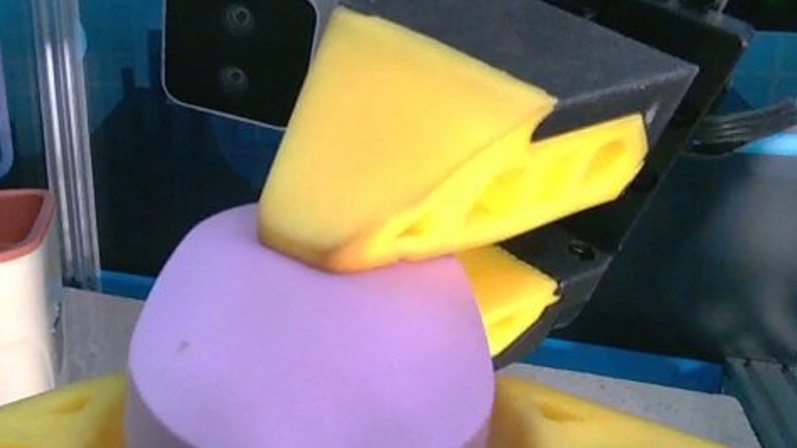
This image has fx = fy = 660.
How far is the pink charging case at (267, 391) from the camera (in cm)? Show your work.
Real span ≈ 3.8 cm
Endpoints: (130, 391), (492, 391)
Span in the image = 492 - 130 = 362 px
Depth = focal length × real span / span in the image = 660 × 3.8 / 362 = 6.9 cm
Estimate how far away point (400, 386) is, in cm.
6.8
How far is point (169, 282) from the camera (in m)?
0.081
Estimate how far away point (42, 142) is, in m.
0.792
